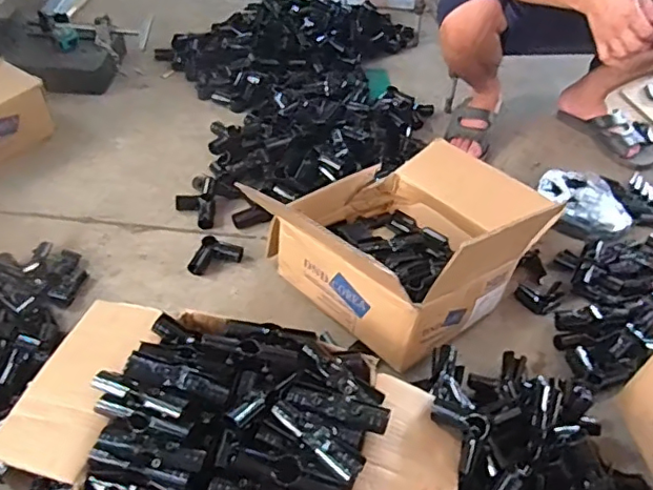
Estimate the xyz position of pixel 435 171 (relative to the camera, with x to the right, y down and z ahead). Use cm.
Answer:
(22.0, -14.7, 118.1)

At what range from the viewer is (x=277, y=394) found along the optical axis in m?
0.74

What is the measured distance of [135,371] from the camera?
737 mm

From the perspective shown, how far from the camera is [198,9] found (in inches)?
75.55

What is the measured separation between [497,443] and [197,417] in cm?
42.0

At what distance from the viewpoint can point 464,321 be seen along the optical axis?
982 millimetres

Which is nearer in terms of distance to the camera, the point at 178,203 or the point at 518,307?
the point at 518,307

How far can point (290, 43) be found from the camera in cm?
160.2

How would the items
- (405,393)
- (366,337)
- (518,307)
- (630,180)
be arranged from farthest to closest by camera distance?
1. (630,180)
2. (518,307)
3. (366,337)
4. (405,393)

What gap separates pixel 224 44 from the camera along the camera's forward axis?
1613 mm

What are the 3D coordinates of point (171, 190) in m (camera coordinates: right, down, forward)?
(-0.333, -0.117, 1.262)

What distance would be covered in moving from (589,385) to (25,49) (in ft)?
4.96

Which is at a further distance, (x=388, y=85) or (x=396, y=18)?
(x=396, y=18)

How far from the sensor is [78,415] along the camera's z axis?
74.3 centimetres

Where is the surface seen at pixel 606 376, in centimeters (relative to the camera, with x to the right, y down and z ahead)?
(47.2, 22.2, 98.7)

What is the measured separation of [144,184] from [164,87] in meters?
0.39

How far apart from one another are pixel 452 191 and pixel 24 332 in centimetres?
79.8

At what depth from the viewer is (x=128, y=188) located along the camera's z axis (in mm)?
1257

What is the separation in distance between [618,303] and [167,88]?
1.18 meters

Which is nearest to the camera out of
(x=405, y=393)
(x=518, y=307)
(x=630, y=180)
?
(x=405, y=393)

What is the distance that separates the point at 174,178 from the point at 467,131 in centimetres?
72.0

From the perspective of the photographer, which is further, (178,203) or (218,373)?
(178,203)

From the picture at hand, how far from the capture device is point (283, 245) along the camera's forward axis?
105.8cm
